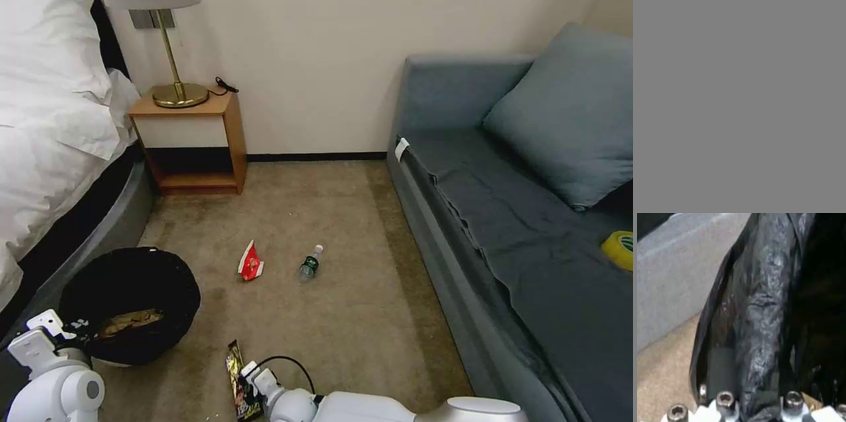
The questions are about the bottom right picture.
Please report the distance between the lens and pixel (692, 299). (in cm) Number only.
52.9
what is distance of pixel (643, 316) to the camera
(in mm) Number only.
451
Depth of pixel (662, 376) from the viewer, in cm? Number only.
47.9
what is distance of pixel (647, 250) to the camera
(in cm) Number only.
39.1
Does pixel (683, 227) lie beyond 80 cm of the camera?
No
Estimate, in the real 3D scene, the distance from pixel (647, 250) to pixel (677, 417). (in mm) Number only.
350
